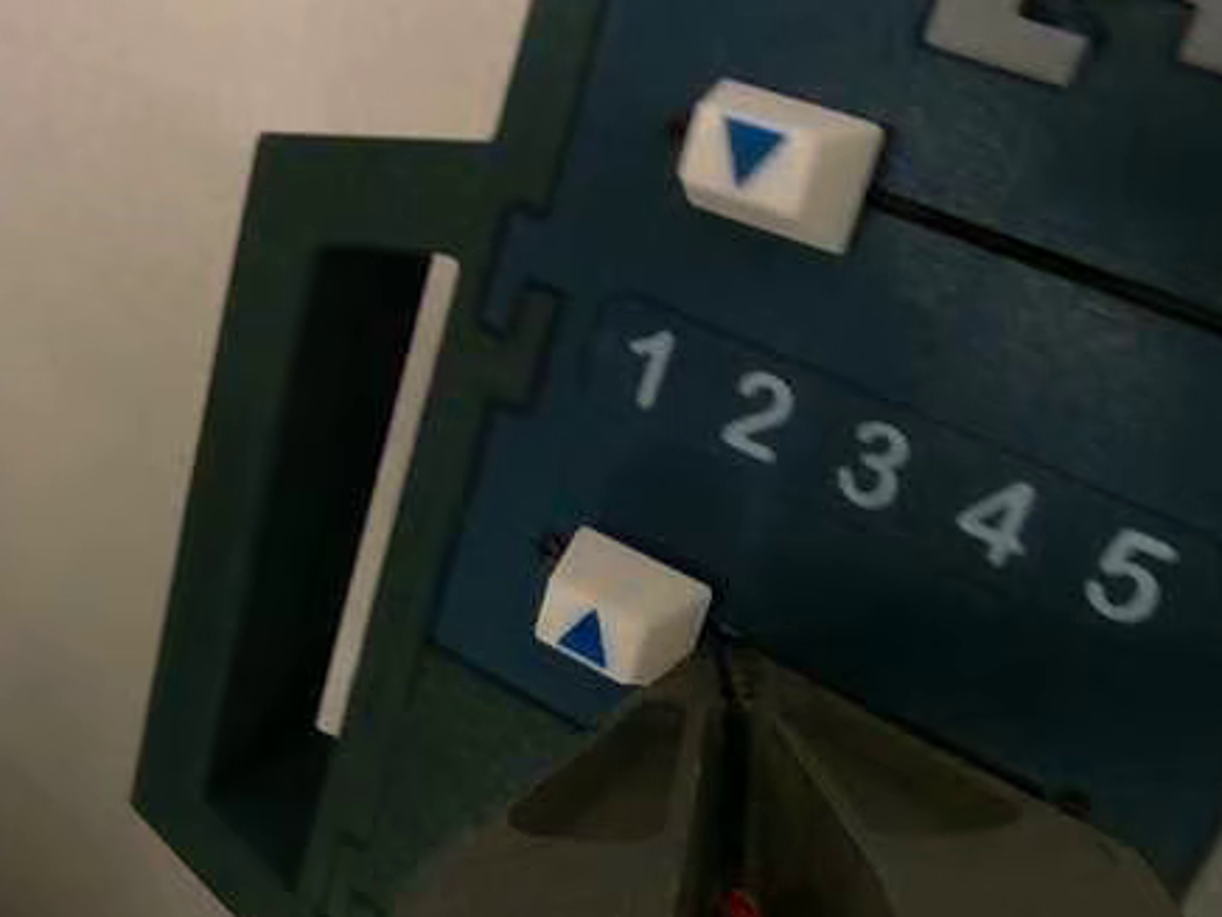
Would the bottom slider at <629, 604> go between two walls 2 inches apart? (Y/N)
Y

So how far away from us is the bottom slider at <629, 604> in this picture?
Looks like 5.5 inches.

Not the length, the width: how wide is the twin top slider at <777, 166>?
Best guess: 0.5 inches.

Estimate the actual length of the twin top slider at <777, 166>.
I make the twin top slider at <777, 166> about 0.8 inches.

